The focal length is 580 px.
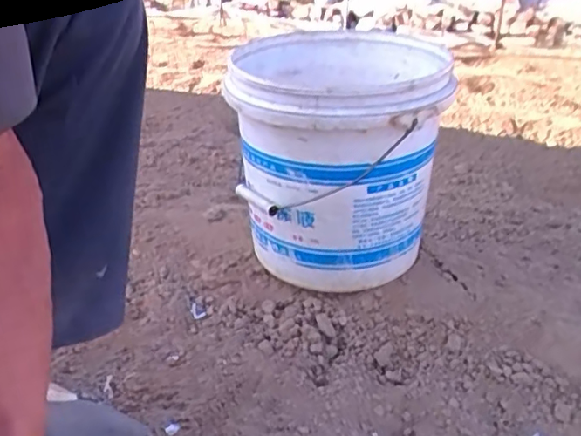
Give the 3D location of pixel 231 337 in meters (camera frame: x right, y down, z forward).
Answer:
(-0.070, 0.142, 0.689)

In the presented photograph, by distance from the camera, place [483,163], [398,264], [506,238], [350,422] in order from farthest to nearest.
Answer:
1. [483,163]
2. [506,238]
3. [398,264]
4. [350,422]

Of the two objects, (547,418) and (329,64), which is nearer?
(547,418)

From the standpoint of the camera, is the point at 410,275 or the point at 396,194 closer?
the point at 396,194

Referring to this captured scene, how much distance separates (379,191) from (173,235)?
32.5 cm

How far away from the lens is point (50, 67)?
1.179 ft

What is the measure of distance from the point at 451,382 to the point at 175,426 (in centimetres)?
28.5

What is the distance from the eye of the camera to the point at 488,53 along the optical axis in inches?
104.95

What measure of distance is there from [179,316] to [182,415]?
0.561 ft

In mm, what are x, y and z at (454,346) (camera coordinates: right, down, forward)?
(179, 140, 632)

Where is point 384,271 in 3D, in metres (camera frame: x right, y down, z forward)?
(0.112, 0.064, 0.691)

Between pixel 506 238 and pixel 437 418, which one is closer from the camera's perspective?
pixel 437 418

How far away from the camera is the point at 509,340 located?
62.0cm

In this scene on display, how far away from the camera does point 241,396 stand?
59.1 centimetres

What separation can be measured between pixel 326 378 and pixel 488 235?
0.45 metres

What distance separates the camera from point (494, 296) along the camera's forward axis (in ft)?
2.23

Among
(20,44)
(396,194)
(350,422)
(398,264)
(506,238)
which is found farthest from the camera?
(506,238)

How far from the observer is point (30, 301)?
292 mm

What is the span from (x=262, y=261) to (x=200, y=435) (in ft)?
0.85

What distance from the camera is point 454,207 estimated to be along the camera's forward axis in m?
1.02

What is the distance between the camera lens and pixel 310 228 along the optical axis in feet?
2.13

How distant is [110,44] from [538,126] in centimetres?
130.1

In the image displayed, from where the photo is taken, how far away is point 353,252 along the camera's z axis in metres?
0.66
